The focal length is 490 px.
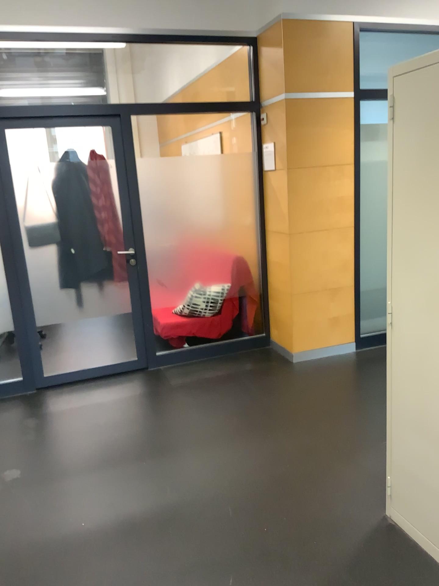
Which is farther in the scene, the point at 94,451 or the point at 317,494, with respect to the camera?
the point at 94,451

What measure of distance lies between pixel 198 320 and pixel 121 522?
2195 millimetres

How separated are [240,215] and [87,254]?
4.37 feet

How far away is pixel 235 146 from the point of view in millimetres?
4492

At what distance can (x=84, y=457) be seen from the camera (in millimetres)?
2852

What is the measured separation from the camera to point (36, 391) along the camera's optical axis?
12.6 feet

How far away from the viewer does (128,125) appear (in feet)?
12.5

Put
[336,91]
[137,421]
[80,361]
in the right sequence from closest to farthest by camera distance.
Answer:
[137,421]
[336,91]
[80,361]

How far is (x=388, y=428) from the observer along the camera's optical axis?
2.08m

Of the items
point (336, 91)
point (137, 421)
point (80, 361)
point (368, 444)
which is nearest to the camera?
point (368, 444)

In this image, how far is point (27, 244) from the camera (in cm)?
369

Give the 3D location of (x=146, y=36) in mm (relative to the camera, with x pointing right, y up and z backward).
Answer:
(-553, 1914, -3748)

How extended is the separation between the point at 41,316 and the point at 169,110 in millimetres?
1899

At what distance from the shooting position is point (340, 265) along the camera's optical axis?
161 inches

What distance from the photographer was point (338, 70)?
12.3 ft

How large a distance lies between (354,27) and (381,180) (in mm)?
1221

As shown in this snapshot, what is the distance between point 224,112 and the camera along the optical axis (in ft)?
12.9

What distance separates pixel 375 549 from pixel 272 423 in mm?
1157

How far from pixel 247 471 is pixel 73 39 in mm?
3211

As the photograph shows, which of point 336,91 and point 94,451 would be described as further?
point 336,91

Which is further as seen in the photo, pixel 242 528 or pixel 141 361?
pixel 141 361

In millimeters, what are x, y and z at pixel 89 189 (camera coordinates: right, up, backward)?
(-1014, 756, -3834)

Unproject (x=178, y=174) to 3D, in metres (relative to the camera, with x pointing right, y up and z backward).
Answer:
(-0.33, 0.92, -4.01)
